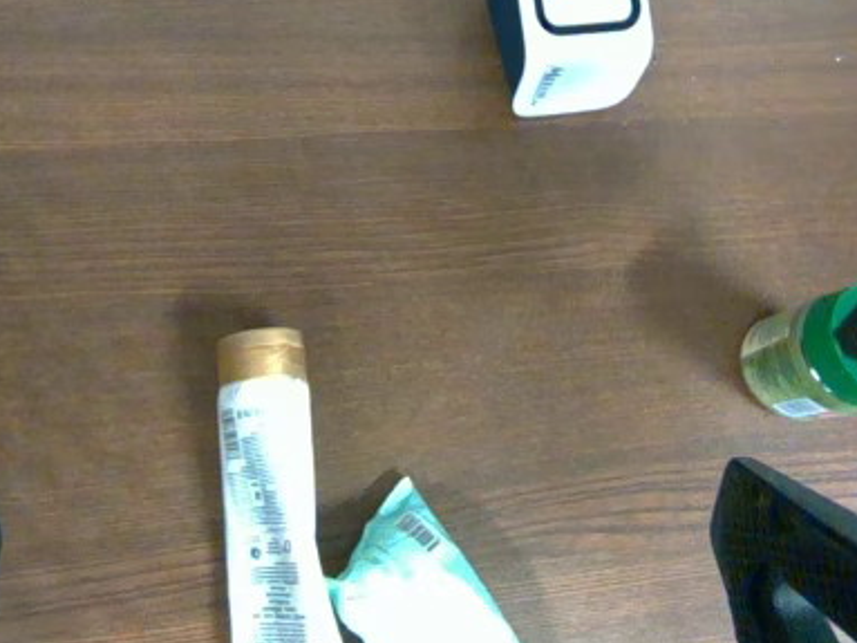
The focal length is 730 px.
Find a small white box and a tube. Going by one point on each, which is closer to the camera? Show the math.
Small white box: at (569, 7), depth: about 45.7 cm
Tube: at (280, 612), depth: about 34.7 cm
Depths: 34.7 < 45.7
Closer: tube
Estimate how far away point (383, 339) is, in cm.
44.1
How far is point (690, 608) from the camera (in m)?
0.409
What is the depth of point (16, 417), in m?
0.399
